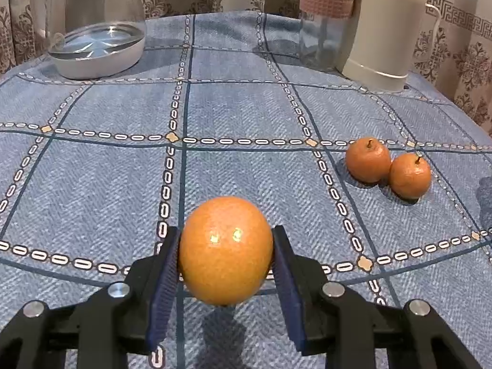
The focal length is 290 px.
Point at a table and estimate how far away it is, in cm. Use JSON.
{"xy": [86, 188], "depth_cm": 19.9}
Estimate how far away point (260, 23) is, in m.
0.487
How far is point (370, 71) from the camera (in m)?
0.396
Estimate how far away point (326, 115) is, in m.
0.303
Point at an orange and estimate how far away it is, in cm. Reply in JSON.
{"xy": [225, 250], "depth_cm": 9.7}
